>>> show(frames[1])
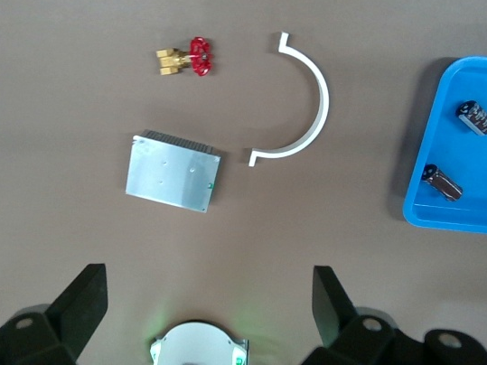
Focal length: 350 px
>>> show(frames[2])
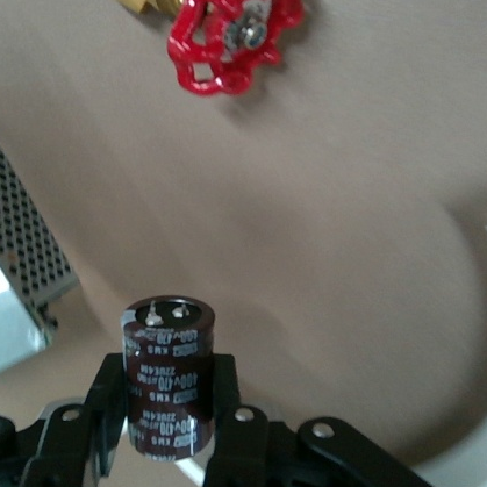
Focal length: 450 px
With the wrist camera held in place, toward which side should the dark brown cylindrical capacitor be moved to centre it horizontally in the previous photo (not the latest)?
left
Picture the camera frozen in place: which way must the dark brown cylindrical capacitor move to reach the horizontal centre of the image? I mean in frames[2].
right
